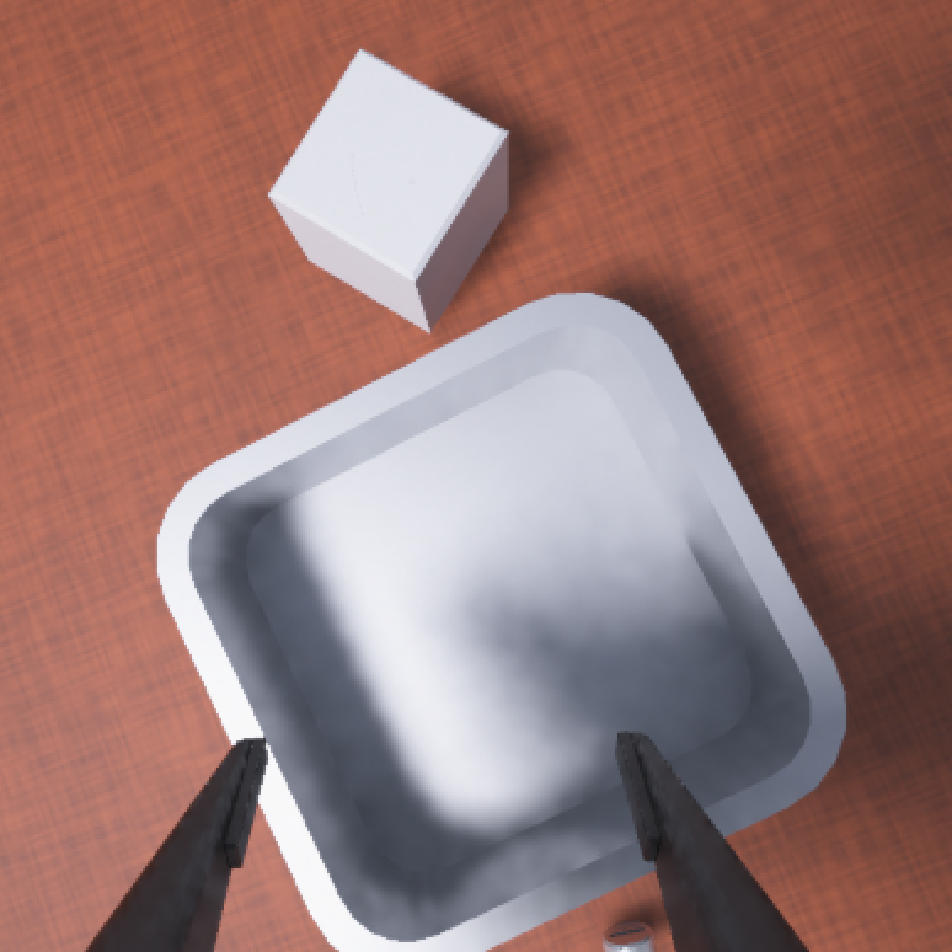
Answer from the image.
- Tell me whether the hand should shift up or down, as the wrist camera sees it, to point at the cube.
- Up.
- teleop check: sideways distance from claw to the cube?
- 0.8 centimetres to the left.
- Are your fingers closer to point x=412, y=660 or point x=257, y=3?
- Point x=412, y=660.
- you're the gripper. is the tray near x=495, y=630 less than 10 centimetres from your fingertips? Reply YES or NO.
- YES.
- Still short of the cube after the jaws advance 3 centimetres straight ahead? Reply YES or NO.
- YES.
